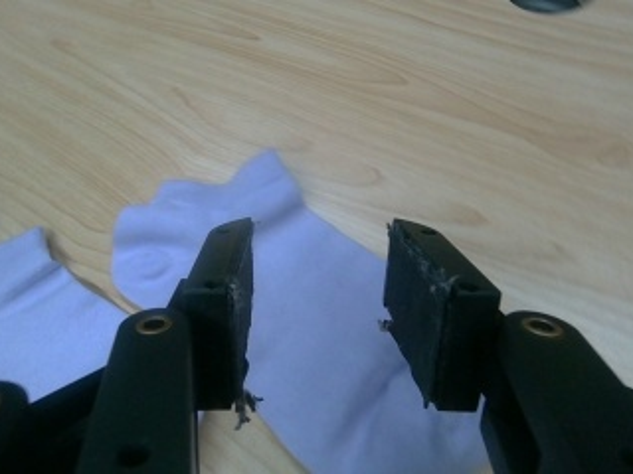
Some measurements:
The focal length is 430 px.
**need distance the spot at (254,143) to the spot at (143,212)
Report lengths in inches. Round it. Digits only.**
3

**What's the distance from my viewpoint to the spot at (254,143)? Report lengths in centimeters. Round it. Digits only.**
23

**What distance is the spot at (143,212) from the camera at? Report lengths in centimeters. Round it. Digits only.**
21

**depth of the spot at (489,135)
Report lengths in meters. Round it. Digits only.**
0.22

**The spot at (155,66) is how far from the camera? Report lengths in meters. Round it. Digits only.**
0.27

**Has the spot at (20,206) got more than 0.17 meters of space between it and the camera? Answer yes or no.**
yes

